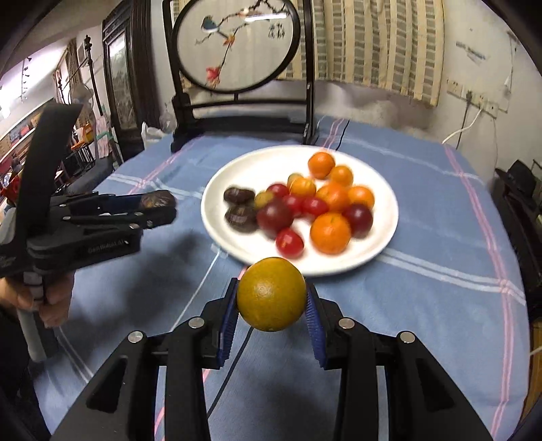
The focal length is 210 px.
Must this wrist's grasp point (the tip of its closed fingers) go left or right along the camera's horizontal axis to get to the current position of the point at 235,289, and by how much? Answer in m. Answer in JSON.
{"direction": "left", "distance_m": 0.021}

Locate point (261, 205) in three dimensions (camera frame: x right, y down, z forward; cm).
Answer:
(-1.3, -3.1, 24.9)

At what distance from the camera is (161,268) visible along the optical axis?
0.745ft

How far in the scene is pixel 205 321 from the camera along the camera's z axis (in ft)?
0.258

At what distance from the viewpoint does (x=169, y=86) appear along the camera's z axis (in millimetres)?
1146

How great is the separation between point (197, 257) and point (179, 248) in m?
0.034

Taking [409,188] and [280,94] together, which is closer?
[409,188]

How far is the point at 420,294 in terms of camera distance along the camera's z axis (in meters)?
0.178

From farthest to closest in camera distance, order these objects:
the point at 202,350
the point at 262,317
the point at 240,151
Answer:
the point at 240,151 → the point at 262,317 → the point at 202,350

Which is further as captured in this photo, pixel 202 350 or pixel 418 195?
pixel 418 195

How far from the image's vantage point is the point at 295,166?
13.47 inches

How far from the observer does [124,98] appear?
108.7 cm

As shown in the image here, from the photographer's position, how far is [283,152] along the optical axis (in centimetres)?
34.6

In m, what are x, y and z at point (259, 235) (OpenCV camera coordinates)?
(-0.014, 0.005, 0.246)

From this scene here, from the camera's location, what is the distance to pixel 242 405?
0.125 meters

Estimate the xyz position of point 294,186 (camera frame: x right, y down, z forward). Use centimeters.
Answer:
(2.9, -5.8, 26.5)

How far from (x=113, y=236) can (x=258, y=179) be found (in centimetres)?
25.1

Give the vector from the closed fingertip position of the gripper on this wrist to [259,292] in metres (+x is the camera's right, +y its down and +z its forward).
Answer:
(-0.007, -0.006, -0.030)

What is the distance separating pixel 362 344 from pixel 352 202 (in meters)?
0.210

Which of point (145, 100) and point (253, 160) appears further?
point (145, 100)

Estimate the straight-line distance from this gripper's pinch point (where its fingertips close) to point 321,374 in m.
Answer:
0.092

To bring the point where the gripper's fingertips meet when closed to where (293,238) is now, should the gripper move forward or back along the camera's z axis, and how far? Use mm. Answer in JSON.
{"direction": "forward", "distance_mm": 74}

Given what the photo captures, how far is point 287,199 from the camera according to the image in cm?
24.9

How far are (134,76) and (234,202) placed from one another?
1537mm

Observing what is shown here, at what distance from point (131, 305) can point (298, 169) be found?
0.318 metres

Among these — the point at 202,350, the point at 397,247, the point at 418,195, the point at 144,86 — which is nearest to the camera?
the point at 202,350

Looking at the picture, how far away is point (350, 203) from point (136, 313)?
0.942 ft
